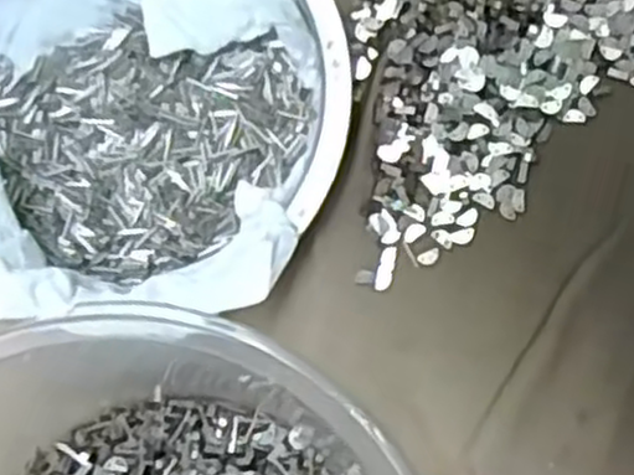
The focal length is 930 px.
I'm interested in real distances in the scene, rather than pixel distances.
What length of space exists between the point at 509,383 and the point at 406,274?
0.04m

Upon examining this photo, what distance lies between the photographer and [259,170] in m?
0.27

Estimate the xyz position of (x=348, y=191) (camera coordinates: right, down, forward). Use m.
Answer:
(0.009, -0.013, 0.264)

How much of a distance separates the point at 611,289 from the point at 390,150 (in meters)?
0.07

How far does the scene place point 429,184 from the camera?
0.26 metres

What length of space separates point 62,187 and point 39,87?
0.03 m

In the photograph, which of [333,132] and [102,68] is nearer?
[333,132]

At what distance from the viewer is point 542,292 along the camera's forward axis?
25.8cm

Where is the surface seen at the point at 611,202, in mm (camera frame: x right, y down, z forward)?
(84, -10, 260)

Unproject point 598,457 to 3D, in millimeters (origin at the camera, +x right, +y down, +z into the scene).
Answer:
(78, 61, 250)

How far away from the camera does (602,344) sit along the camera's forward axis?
25.4 centimetres

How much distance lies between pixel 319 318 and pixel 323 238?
0.073 feet

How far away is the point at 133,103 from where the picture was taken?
0.905 ft

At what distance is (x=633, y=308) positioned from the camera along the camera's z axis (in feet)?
0.84

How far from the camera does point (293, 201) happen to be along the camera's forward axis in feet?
0.82

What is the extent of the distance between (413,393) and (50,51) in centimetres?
14.3

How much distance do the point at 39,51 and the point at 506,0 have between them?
0.14m

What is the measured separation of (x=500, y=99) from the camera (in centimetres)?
26.4

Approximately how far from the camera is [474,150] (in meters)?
0.26
